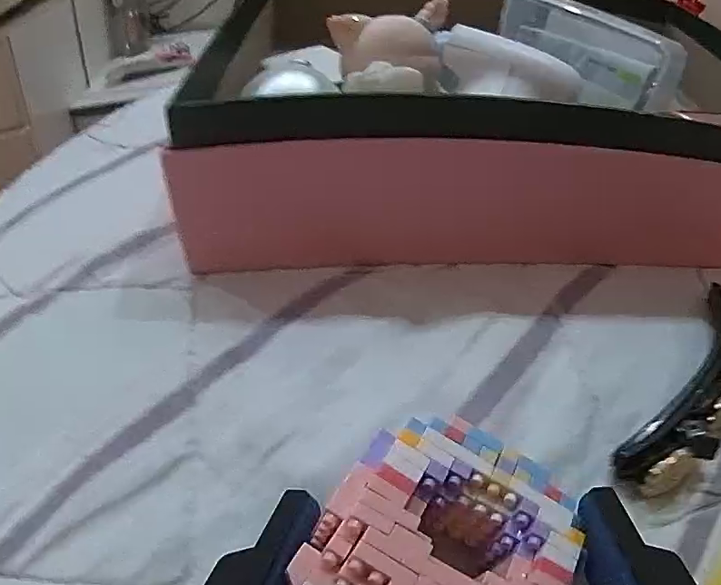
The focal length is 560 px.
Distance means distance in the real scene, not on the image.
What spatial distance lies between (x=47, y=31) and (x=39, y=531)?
3.526 ft

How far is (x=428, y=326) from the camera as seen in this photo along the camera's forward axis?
16.1 centimetres

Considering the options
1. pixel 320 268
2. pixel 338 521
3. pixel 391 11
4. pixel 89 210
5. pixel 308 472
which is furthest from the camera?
pixel 391 11

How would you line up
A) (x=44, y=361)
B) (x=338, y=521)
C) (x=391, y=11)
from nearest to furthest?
(x=338, y=521), (x=44, y=361), (x=391, y=11)

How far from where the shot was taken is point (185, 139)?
15.1 cm

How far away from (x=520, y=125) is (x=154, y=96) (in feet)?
0.735

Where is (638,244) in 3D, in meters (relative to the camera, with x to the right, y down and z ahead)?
(0.095, -0.019, 0.177)

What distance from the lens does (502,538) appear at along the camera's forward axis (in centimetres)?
10.0

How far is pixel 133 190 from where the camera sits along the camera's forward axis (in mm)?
215

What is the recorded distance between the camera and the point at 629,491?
119 millimetres

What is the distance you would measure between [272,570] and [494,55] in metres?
0.185

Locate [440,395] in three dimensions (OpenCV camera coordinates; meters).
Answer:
(0.021, 0.027, 0.142)

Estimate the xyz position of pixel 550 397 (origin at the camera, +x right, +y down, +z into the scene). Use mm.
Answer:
(50, 28, 141)

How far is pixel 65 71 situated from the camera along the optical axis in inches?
37.65

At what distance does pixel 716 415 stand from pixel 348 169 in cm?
12.3

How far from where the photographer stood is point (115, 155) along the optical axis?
239mm

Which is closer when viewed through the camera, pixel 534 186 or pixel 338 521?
pixel 338 521

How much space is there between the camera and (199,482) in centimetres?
12.3

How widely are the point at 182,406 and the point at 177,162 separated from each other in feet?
0.225

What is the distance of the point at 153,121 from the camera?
10.38 inches

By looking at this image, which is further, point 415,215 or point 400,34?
point 400,34

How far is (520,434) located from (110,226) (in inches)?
6.38
